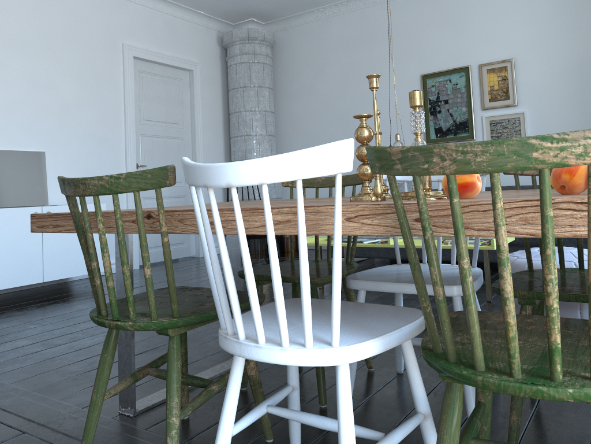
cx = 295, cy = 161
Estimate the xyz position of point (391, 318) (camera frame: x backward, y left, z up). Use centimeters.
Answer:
(-119, -23, -37)

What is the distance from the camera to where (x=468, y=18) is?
5.58 m

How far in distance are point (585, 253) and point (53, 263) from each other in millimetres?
3841

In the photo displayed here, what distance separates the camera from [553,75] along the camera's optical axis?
5.10 metres

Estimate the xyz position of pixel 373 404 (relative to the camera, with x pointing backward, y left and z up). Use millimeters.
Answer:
(-1766, -270, -843)

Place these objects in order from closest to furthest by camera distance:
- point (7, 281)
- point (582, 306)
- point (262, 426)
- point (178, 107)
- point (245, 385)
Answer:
point (262, 426) < point (245, 385) < point (582, 306) < point (7, 281) < point (178, 107)

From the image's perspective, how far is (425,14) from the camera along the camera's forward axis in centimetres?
586

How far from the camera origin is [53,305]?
12.3 feet

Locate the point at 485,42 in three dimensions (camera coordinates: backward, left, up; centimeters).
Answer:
(-547, -205, 128)

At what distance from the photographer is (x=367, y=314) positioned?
1.24 metres

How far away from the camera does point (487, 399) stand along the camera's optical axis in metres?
1.15

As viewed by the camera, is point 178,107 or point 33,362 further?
point 178,107

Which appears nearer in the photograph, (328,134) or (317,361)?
(317,361)

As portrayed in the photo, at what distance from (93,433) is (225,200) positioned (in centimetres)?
541

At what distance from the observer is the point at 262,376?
6.88 feet

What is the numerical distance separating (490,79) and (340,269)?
500cm

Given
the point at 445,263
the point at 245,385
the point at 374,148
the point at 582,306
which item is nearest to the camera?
the point at 374,148

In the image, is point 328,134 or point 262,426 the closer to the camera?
point 262,426

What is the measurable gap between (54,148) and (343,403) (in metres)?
4.58

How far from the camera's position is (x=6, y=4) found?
15.0 feet

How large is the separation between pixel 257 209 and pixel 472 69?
16.3ft

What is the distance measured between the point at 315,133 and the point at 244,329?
5565 millimetres

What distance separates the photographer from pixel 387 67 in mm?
6109
